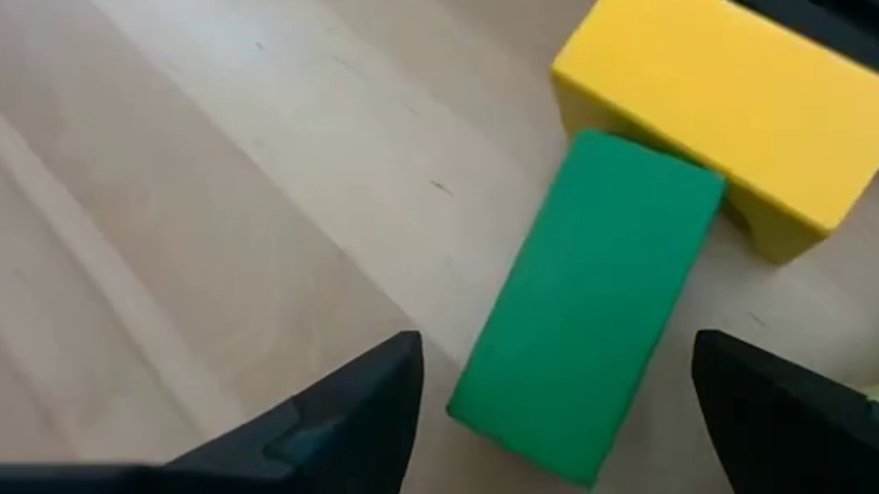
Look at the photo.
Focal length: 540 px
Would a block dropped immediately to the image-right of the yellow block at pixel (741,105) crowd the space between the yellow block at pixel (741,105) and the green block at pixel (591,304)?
no

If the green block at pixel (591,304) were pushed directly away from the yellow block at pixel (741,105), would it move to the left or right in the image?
left

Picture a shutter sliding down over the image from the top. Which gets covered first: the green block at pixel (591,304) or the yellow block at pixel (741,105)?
the yellow block

